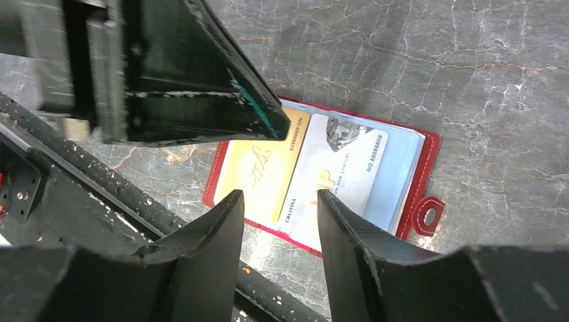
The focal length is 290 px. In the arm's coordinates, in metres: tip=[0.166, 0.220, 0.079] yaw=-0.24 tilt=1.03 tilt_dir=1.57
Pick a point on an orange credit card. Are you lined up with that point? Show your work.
Orange credit card: pixel (260, 162)
Spot straight below the gripper: (317, 194)
Gap right in the image ≈ -0.042 m
Gap up in the image ≈ 0.024 m
Image right, in the arm's axes = (cos(yaw), sin(yaw)) = (cos(-0.24), sin(-0.24)) = (0.971, -0.238)
Image up, in the arm's axes = (-sin(yaw), cos(yaw)) = (0.238, 0.971)
Move = gap right × image right + gap up × image up = -0.042 × (0.971, -0.238) + 0.024 × (0.238, 0.971) = (-0.035, 0.033) m
New position = tip + move = (0.166, 0.220) + (-0.035, 0.033) = (0.131, 0.253) m
Distance to move = √((-0.035)² + 0.033²) = 0.048 m
Lined up (within 0.02 m)? 0.048 ≥ 0.02, so no
